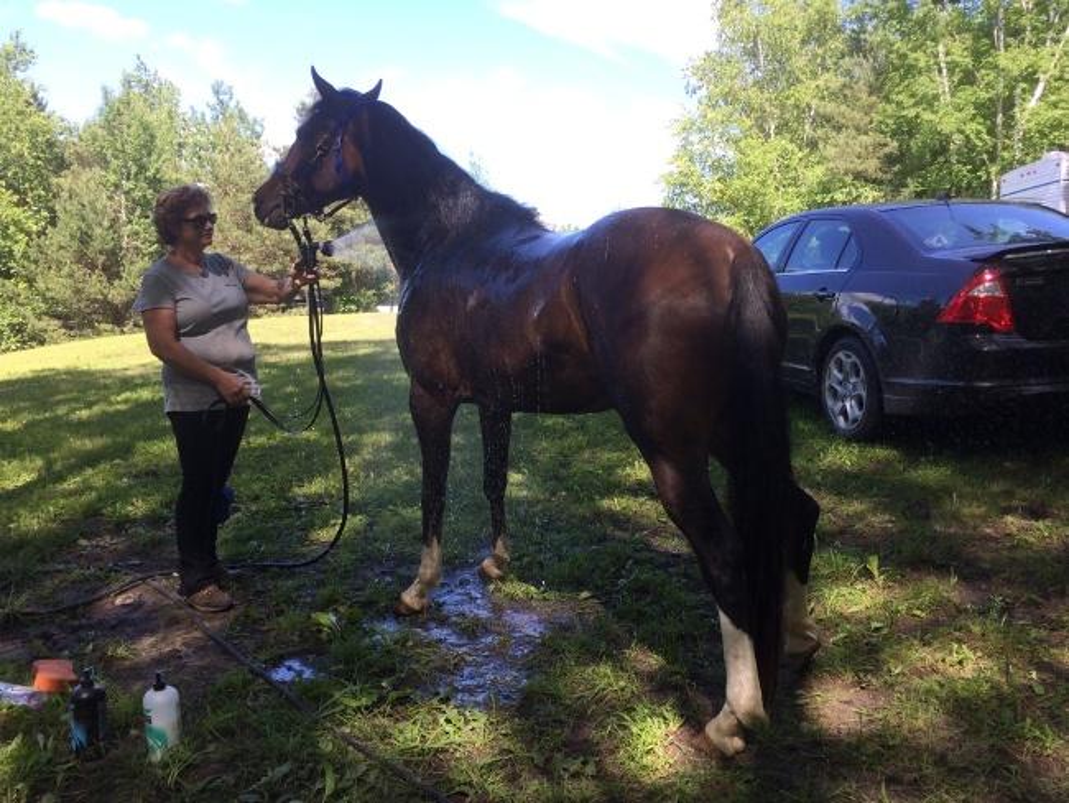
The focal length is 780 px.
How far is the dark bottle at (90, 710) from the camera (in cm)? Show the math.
Edge pixels: (87, 667), (87, 753)
Real size ≈ 29.4 cm
Size in pixels = 753 - 667 = 86 px
Depth = focal length · real size / size in pixels = 780 · 29.4 / 86 = 266.7 cm
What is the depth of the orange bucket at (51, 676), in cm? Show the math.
Edge pixels: (32, 676), (76, 676)
Real size ≈ 17.6 cm
Size in pixels = 76 - 32 = 44 px
Depth = focal length · real size / size in pixels = 780 · 17.6 / 44 = 312.0 cm
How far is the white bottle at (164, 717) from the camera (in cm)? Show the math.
Edge pixels: (156, 672), (162, 758)
Real size ≈ 29.3 cm
Size in pixels = √((162 - 156)² + (758 - 672)²) = 86 px
Depth = focal length · real size / size in pixels = 780 · 29.3 / 86 = 265.7 cm
